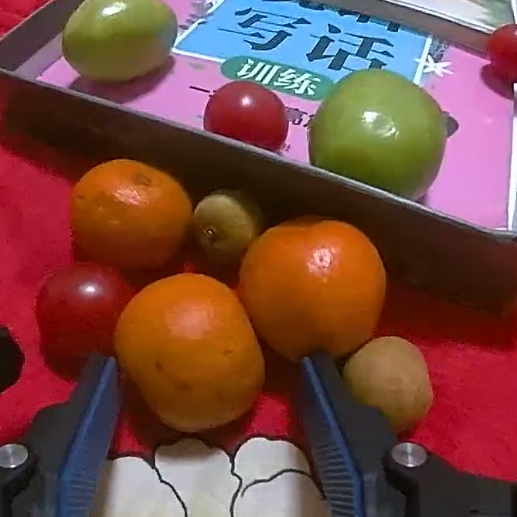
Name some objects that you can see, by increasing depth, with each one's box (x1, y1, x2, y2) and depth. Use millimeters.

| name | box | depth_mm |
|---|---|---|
| orange fruit | [114, 274, 264, 433] | 109 |
| small brown fruit | [344, 336, 434, 434] | 112 |
| orange fruit | [238, 217, 386, 361] | 115 |
| green fruit | [308, 69, 447, 198] | 126 |
| red cherry tomato | [36, 262, 135, 359] | 132 |
| orange fruit | [70, 159, 192, 269] | 137 |
| small brown fruit | [192, 190, 264, 267] | 141 |
| red cherry tomato | [203, 81, 289, 151] | 150 |

